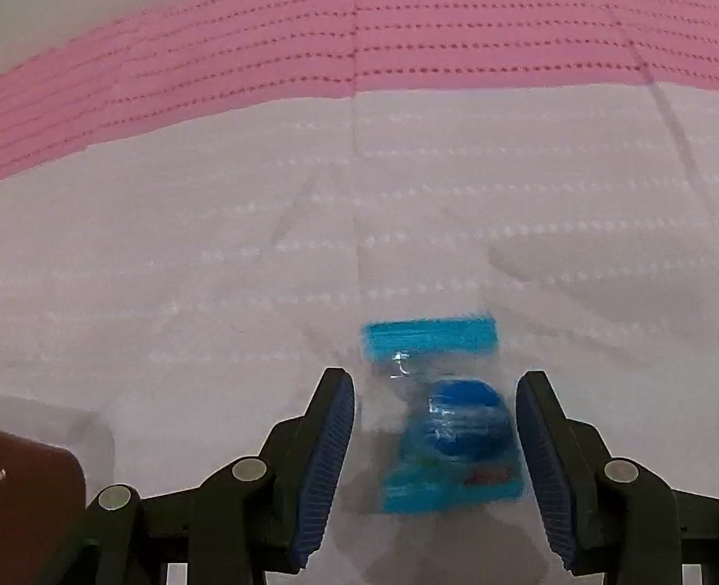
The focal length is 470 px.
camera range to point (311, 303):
15.9 centimeters.
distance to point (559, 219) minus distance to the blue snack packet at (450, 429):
4.4 centimeters.
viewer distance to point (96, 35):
28.1 centimeters.
